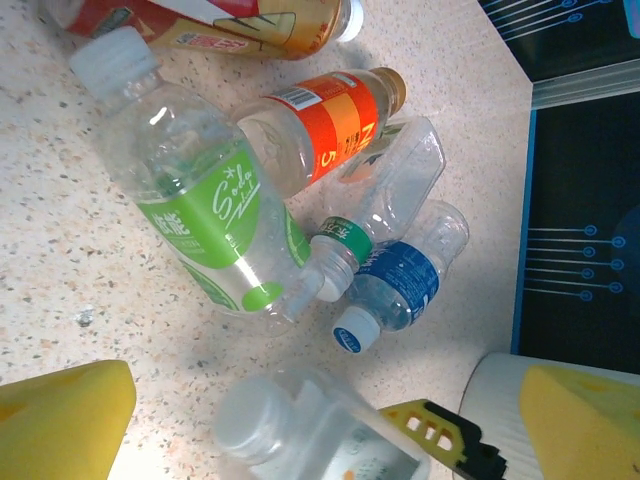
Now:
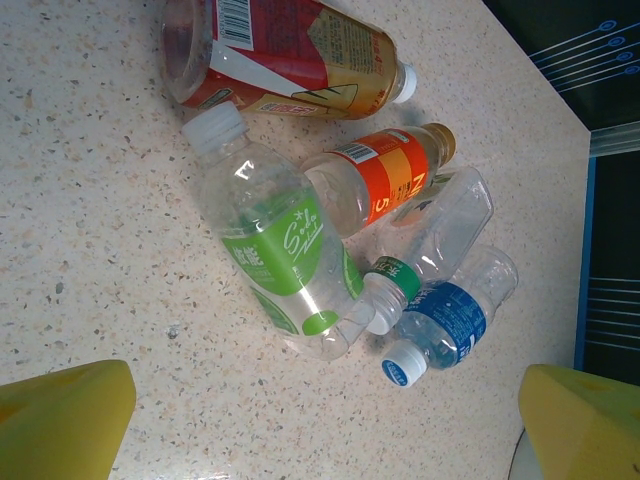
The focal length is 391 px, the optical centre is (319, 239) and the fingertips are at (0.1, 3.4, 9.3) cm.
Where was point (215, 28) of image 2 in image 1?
out of view
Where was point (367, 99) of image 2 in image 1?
[307, 33]
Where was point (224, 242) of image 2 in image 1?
[141, 208]
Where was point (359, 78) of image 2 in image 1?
[296, 5]
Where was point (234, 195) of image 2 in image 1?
[145, 149]
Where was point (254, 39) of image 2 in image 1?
out of view
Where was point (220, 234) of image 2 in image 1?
[135, 199]
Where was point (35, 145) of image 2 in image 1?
out of view
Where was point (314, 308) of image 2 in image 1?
[254, 281]
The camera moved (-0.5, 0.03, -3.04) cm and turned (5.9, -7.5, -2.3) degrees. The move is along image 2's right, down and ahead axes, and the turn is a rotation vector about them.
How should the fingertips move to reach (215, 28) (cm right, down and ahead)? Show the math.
Match in image 1: out of view, so can't triangulate
Estimated depth: about 18.0 cm
Right of the camera = (x - centre x) * depth / focal length = (215 - 319) * 18.0 / 391 = -4.8 cm
Down from the camera = (y - centre y) * depth / focal length = (28 - 239) * 18.0 / 391 = -9.7 cm
From the fingertips = (right, down, depth) - fingertips = (-4.8, -9.7, 18.0) - (0.1, 3.4, 9.3) = (-4.9, -13.1, 8.7) cm
Between the fingers? no
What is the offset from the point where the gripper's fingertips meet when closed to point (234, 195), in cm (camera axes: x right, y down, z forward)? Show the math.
Match in image 1: (145, 149)
Lens distortion: small
Without the rotation = (145, 149) rotated by (-5.9, 7.5, 2.3) degrees = (208, 188)
Parallax in x = 208 - 234 = -26 px
Pixels from centre = 208 - 319 = -111 px
Depth = (focal length * move right - pixels from centre * move ahead) / parallax = (391 * (-0.5) - (-111) * (-3.04)) / (-26) = (-195.5 - 337.44) / (-26) = -532.94 / (-26) = 20.5 cm
Right of the camera = (x - centre x) * depth / focal length = (234 - 319) * 20.5 / 391 = -4.5 cm
Down from the camera = (y - centre y) * depth / focal length = (195 - 239) * 20.5 / 391 = -2.3 cm
From the fingertips = (right, down, depth) - fingertips = (-4.5, -2.3, 20.5) - (0.1, 3.4, 9.3) = (-4.6, -5.7, 11.2) cm
Between the fingers? no
